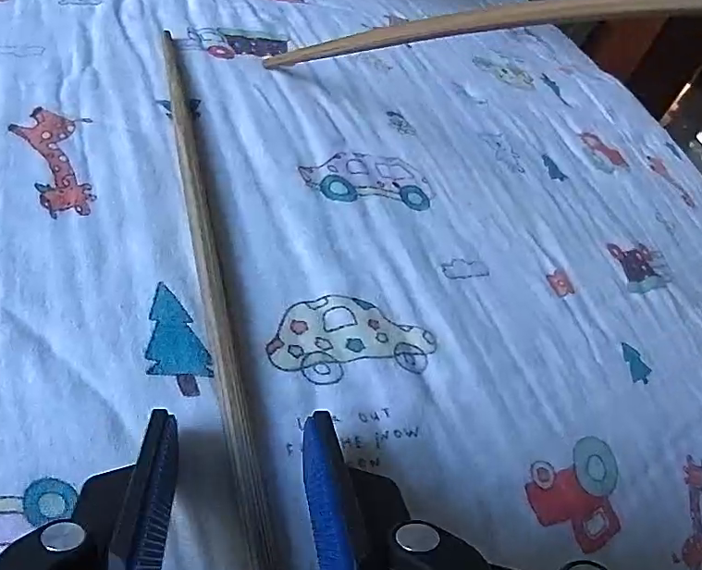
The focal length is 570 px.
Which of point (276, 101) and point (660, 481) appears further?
point (276, 101)

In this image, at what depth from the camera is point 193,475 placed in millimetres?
121

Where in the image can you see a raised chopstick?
(496, 25)

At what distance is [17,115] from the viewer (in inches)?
6.47

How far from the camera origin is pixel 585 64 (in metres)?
0.439

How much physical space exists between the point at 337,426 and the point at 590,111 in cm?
31.5

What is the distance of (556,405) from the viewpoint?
176 millimetres

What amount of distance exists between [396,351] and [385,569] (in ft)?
0.294

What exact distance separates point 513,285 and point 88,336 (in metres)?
0.146

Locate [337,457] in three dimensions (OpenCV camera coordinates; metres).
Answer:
(-0.002, 0.032, 0.105)

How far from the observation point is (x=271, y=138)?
20.2 cm

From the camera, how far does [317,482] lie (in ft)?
0.342

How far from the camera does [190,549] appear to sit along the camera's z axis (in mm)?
110

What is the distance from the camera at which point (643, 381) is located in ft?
0.669

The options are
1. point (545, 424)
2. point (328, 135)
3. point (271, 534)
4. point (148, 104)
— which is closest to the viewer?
point (271, 534)

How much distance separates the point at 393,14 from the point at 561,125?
0.402ft

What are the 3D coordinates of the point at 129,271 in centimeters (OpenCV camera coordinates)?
(-6.0, -0.4, 14.6)

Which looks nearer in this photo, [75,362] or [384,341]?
[75,362]
